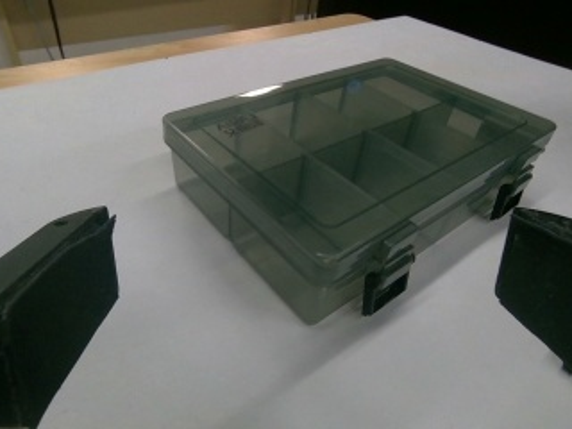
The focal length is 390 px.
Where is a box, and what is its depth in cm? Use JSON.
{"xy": [379, 161], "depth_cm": 22.6}
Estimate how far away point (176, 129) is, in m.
0.207
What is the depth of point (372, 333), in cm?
17.3
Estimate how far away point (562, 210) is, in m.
0.248
